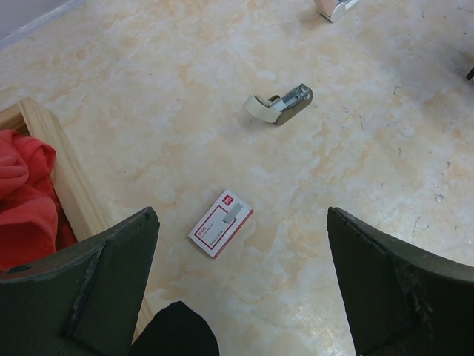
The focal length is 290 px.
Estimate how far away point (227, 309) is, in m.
0.301
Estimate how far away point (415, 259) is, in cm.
8.1
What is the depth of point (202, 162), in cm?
35.3
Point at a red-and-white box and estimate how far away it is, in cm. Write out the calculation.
Location: (226, 216)
Edges: (200, 247), (240, 199)
Span in pixels = √((240 − 200)² + (247 − 199)²) = 62 px
Physical span ≈ 6.8 cm
Distance from the camera = focal length × physical span / span in pixels = 290 × 6.8 / 62 = 31.8 cm
